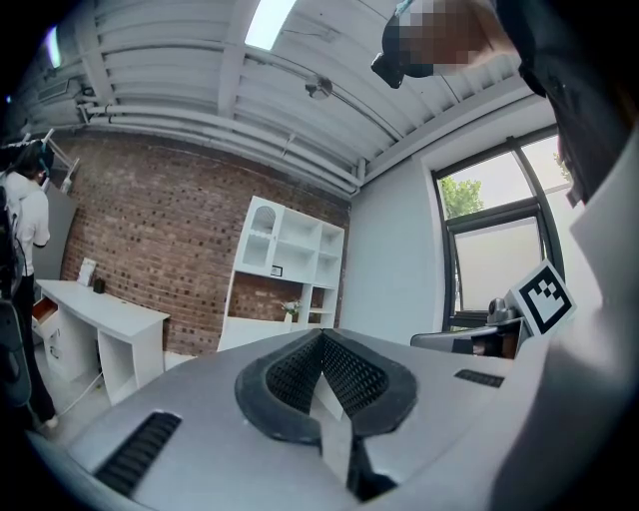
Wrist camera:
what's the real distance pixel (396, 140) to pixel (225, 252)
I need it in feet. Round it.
approx 7ft
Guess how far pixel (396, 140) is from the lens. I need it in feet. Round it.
It's about 5ft away.
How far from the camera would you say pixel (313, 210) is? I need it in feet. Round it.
Somewhere near 6ft.
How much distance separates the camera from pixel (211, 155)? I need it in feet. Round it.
I'd say 4ft.
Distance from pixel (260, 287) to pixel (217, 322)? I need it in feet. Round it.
About 2ft, straight-line.
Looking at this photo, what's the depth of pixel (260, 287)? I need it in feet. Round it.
That's 5ft.
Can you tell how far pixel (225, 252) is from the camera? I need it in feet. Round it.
Looks like 4ft.
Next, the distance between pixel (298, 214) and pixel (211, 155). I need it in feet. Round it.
Looks like 4ft.
